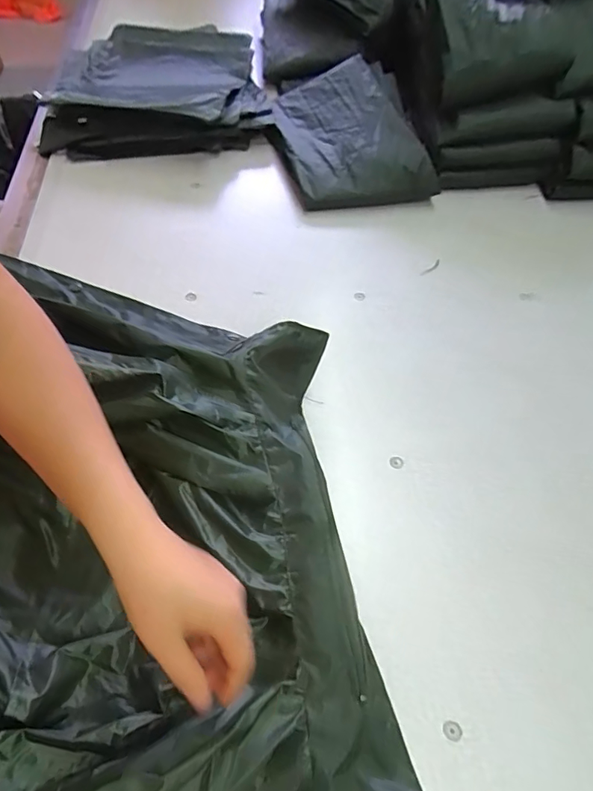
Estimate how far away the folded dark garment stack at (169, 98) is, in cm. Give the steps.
Opposite edges: (45, 101), (269, 101)
Actual size ≈ 39.2 cm
Apparent size = 269 − 45 = 224 px
Focal length ≈ 470 px
Depth = focal length × actual size / apparent size = 470 × 39.2 / 224 = 82.2 cm
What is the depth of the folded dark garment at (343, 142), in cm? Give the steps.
Opposite edges: (351, 57), (424, 201)
Actual size ≈ 25.2 cm
Apparent size = √((424 − 351)² + (201 − 57)²) = 161 px
Depth = focal length × actual size / apparent size = 470 × 25.2 / 161 = 73.6 cm
